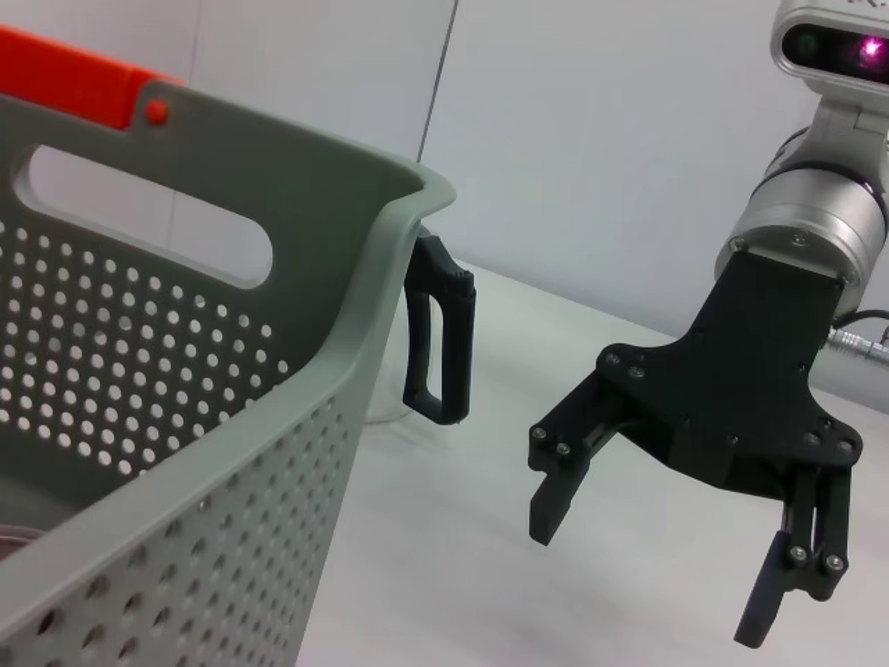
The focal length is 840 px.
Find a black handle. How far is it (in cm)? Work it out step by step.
Location: (436, 277)
Edges: (438, 423), (440, 241)
Span in pixels = sqrt((440 - 438)^2 + (423 - 241)^2) = 182 px
True span ≈ 10.7 cm
Distance = focal length * true span / span in pixels = 840 * 10.7 / 182 = 49.4 cm
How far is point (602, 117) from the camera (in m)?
0.82
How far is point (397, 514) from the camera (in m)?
0.43
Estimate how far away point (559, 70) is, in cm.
81.8
